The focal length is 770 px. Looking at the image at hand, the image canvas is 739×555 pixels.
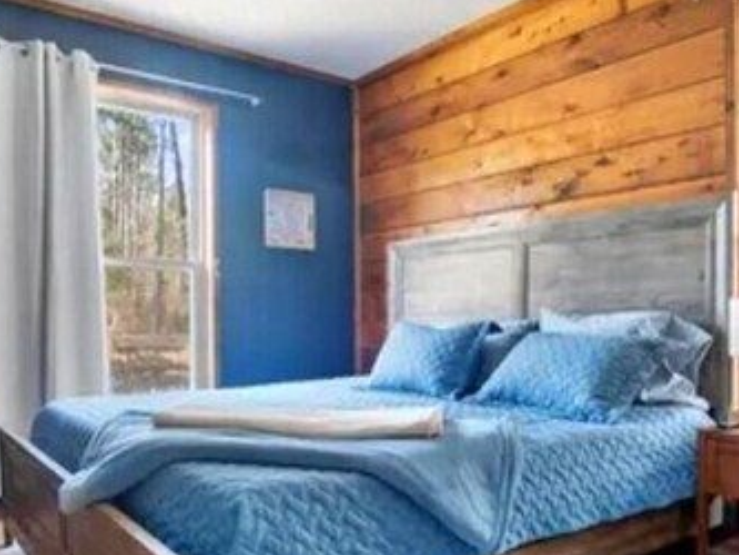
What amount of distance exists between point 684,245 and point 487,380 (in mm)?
964

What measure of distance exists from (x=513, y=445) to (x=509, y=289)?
1756 millimetres

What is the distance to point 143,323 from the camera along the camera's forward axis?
13.6 ft

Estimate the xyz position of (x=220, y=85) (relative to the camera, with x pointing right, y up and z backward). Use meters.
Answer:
(-0.86, 1.10, -4.41)

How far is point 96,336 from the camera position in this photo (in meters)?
3.69

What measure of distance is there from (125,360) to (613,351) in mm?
2579

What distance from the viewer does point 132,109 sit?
13.6 feet

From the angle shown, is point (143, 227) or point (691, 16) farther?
point (143, 227)

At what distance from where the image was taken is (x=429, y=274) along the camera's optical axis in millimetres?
4342

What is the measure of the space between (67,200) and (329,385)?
1.55m

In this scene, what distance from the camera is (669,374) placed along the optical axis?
2863mm

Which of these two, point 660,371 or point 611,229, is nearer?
point 660,371

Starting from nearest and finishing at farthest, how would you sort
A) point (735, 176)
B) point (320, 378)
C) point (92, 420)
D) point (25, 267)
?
point (92, 420) < point (735, 176) < point (25, 267) < point (320, 378)

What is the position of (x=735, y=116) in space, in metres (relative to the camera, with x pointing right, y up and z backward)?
(1.42, 0.62, -2.99)

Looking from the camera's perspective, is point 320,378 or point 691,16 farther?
point 320,378

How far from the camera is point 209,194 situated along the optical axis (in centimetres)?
436

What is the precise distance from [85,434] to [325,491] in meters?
1.07

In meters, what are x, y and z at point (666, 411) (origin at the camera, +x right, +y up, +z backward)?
(1.05, -0.47, -2.71)

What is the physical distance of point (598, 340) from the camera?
279 centimetres

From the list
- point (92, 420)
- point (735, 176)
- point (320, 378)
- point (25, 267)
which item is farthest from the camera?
point (320, 378)

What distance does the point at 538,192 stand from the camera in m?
3.76

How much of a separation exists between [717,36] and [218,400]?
2427 mm

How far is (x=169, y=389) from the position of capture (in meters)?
4.19
